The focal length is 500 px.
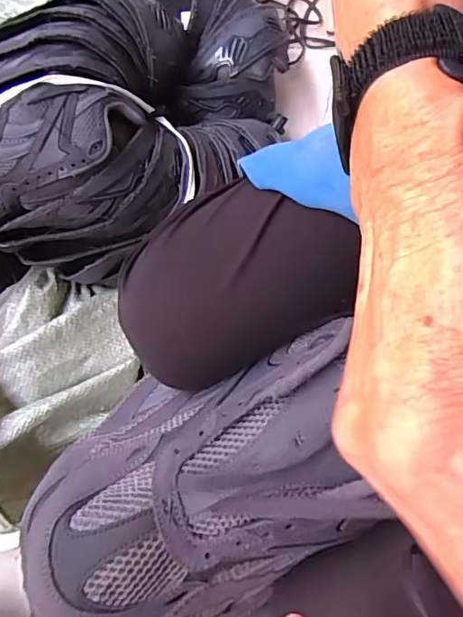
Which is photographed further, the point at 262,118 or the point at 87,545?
the point at 262,118

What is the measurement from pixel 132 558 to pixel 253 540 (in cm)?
5.9

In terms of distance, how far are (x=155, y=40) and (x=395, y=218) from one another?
1.880 ft

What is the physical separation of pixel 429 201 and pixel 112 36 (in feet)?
1.86

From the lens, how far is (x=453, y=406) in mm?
104

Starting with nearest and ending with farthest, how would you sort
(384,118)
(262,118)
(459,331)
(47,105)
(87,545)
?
(459,331) < (384,118) < (87,545) < (47,105) < (262,118)

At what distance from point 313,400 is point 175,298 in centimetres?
9.5

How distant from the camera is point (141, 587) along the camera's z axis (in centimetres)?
27.6

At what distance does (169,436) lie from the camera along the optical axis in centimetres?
30.0

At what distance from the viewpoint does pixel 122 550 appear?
27.4 cm

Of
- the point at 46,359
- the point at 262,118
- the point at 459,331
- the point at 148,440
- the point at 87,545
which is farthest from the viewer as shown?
the point at 262,118

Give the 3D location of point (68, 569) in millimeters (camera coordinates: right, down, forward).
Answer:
(-76, 120, 274)

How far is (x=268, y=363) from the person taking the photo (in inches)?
11.86

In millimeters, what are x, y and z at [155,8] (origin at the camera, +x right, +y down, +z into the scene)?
(-99, -387, 597)

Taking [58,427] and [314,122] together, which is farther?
[314,122]

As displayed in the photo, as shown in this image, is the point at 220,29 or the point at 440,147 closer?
the point at 440,147

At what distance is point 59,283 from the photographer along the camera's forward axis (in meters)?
0.61

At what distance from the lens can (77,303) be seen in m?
0.61

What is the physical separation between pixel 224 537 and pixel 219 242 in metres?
0.15

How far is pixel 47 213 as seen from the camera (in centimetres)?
53.4

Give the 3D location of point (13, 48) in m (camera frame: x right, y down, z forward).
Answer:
(-0.237, -0.285, 0.525)

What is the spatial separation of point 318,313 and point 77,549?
16.9 centimetres

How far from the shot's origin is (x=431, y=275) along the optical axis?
114 millimetres
